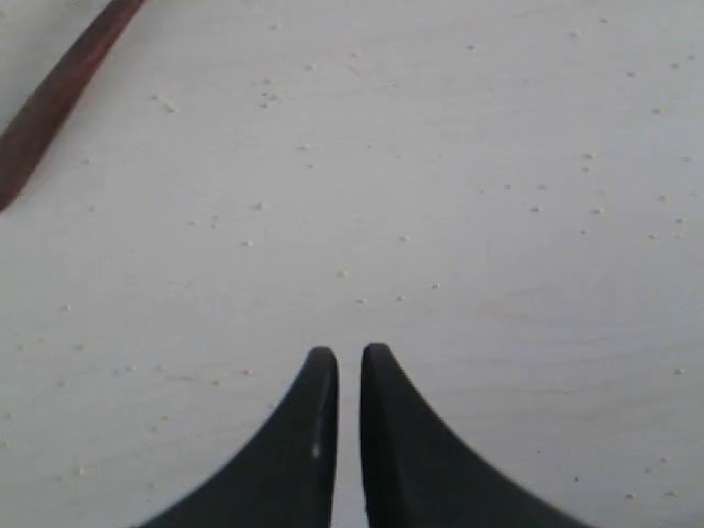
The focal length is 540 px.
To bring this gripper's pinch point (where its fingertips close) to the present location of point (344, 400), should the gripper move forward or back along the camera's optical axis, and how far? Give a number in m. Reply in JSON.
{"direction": "forward", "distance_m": 0.085}

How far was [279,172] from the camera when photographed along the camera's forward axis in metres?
0.205

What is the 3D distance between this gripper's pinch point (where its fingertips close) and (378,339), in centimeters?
8.7

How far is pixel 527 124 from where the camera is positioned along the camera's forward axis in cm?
21.2

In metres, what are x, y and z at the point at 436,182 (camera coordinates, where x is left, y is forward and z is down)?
(-0.033, 0.209, -0.023)

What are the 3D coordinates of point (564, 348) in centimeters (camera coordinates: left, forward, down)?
(-8.3, 21.1, 4.1)

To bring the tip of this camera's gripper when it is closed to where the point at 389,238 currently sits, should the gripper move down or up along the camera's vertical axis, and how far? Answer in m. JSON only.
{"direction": "up", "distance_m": 0.033}

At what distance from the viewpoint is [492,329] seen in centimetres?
20.9

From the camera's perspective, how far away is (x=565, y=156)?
8.37 inches

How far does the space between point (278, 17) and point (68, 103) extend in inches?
3.27

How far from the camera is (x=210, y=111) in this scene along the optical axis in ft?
0.669

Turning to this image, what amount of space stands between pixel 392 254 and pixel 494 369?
5.9 centimetres

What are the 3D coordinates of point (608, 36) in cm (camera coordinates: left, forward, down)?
(-10.2, 21.5, -8.0)

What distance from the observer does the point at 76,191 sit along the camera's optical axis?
7.87 inches

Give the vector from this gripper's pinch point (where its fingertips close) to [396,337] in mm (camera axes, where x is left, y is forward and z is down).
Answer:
(-18, 86, 5)

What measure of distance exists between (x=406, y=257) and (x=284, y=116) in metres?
0.071

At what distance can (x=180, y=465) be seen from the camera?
0.200 meters

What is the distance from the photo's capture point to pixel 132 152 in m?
0.202

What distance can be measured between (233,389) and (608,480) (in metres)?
0.147

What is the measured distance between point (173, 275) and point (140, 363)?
0.034 meters

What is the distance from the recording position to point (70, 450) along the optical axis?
19.7 cm

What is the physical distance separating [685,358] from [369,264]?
129mm
